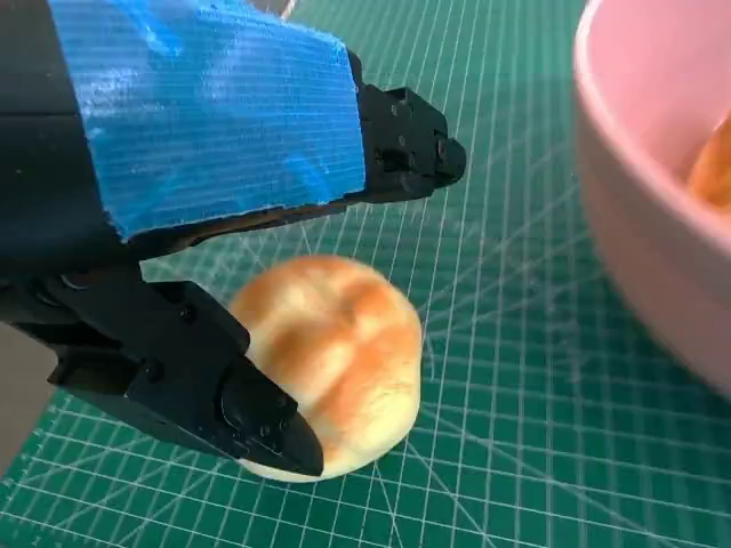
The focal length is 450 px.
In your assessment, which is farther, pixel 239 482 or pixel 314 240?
pixel 314 240

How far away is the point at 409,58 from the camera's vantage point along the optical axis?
0.294 meters

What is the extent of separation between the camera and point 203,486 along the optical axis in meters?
0.158

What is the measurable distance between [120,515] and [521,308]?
0.548 ft

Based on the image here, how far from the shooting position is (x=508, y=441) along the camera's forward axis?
0.497ft

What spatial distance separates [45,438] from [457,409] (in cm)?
16.4

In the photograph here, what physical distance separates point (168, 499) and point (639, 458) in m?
0.160

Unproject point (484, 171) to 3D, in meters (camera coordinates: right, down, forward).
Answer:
(0.061, -0.053, 0.225)

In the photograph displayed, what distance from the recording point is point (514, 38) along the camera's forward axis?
0.289m

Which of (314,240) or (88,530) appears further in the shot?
(314,240)

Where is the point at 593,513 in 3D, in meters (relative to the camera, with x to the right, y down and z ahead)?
(0.070, 0.072, 0.136)

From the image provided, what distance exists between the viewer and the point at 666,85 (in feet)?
0.528

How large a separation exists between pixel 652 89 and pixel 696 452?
4.89 inches

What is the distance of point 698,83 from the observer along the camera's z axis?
0.165 meters

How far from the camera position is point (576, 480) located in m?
0.141

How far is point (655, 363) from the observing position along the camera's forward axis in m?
0.158

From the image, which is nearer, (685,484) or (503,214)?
(685,484)
